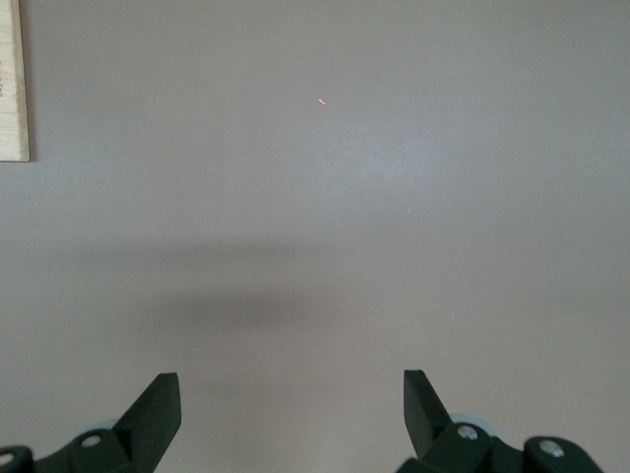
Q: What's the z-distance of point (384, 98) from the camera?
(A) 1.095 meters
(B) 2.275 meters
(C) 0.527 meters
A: C
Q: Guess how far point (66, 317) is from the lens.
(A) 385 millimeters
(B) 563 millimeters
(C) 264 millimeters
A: B
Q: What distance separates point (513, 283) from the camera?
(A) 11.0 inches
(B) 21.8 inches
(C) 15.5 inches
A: B
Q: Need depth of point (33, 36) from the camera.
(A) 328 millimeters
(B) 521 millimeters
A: B
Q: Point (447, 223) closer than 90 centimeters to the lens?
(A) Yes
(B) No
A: A
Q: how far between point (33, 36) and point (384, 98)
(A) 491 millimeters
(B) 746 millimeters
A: A
